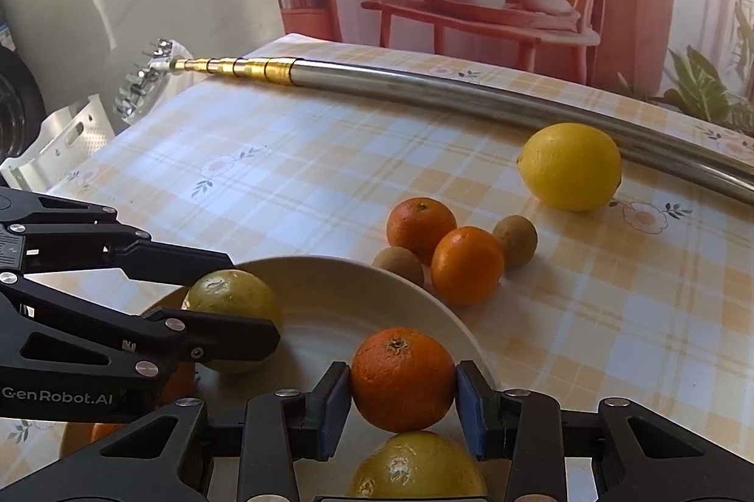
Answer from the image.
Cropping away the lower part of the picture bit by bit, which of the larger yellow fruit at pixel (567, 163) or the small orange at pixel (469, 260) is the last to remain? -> The larger yellow fruit.
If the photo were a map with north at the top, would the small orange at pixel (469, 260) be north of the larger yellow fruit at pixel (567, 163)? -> No.
